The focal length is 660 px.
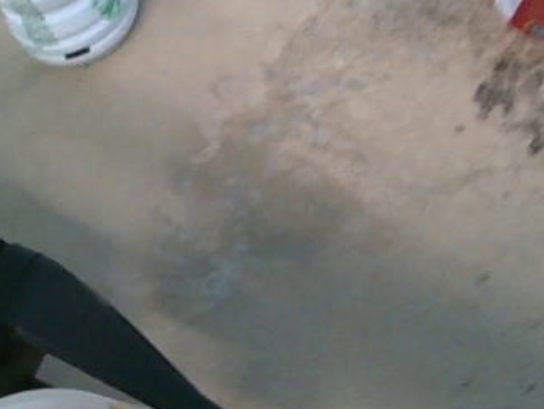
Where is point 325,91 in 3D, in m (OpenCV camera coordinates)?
(0.023, -0.050, 0.305)

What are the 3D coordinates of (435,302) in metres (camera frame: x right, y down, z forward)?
(0.061, 0.037, 0.260)

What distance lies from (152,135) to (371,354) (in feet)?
0.457

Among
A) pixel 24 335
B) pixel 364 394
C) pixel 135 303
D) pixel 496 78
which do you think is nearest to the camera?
pixel 24 335

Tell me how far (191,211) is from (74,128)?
3.04 inches

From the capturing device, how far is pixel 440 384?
0.811ft

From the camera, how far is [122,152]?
12.06 inches

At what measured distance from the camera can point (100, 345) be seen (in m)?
0.149

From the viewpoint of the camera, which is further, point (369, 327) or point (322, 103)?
point (322, 103)

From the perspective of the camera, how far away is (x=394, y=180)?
0.283 metres

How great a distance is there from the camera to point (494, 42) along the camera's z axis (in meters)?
0.304

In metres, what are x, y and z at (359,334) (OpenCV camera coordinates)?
(0.033, 0.050, 0.258)

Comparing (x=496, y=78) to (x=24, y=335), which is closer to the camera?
(x=24, y=335)

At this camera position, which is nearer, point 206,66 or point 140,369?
point 140,369

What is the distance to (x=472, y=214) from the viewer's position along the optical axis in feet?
0.896

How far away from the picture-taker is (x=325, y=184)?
11.27 inches

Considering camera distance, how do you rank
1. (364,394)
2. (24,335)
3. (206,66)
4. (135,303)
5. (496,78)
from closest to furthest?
(24,335)
(364,394)
(135,303)
(496,78)
(206,66)

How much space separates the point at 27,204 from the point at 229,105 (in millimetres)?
106

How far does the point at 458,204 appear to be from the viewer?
0.904 feet

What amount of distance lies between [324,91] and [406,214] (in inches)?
2.71

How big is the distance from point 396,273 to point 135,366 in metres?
0.142

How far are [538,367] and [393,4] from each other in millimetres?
171

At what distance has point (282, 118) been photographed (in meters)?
0.302
